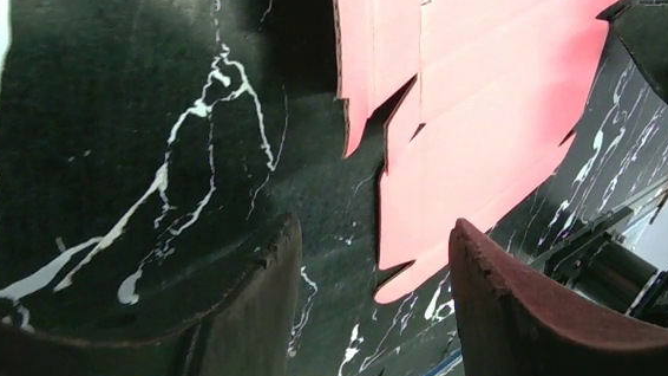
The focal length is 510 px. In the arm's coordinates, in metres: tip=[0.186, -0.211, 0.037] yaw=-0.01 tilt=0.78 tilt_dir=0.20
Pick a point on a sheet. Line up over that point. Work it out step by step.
Sheet: pixel (479, 51)
Spot straight below the gripper: (321, 182)
Offset right in the image ≈ 0.072 m
Offset up in the image ≈ 0.021 m
Image right, in the arm's axes = (cos(yaw), sin(yaw)) = (cos(-0.01), sin(-0.01)) = (1.000, -0.010)
Image up, in the arm's axes = (-sin(yaw), cos(yaw)) = (0.010, 1.000)
Move = offset right * image right + offset up * image up = 0.072 * (1.000, -0.010) + 0.021 * (0.010, 1.000) = (0.072, 0.020) m
Goal = tip + move = (0.186, -0.211) + (0.072, 0.020) = (0.258, -0.191) m
Distance to move = sqrt(0.072^2 + 0.020^2) = 0.075 m
Lined up before moving (within 0.02 m)? 0.075 >= 0.02, so no
